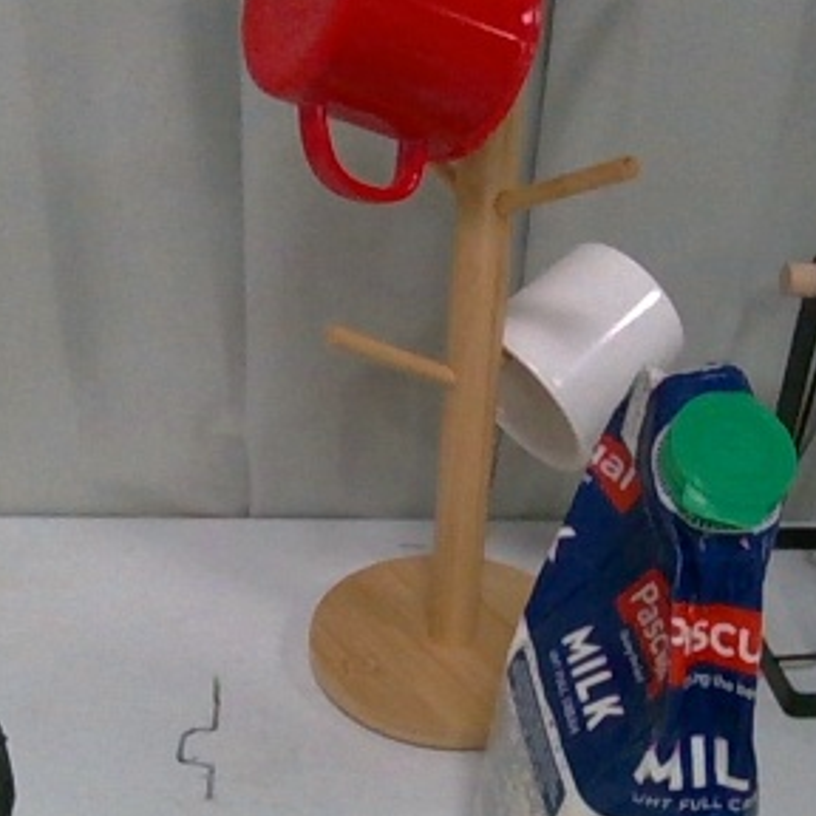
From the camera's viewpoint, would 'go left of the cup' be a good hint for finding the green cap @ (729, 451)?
no

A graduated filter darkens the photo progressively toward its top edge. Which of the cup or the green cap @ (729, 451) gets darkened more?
the cup

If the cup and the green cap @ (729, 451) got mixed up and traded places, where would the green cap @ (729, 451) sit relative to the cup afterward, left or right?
left

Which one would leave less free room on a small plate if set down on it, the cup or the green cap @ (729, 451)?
the cup

